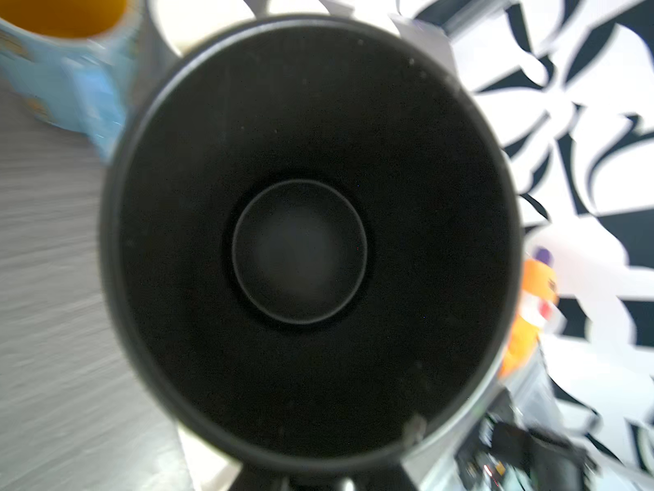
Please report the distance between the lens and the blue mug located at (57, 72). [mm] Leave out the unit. 150
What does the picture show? A close view straight down into a round black container, with a light blue mug, a small orange toy-like object and a black-and-white patterned surface around it.
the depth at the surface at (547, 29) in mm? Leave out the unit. 565
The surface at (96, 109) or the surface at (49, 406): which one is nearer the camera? surface at (96, 109)
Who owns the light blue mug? I can't tell from the photo who owns the light blue mug.
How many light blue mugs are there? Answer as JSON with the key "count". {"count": 1}
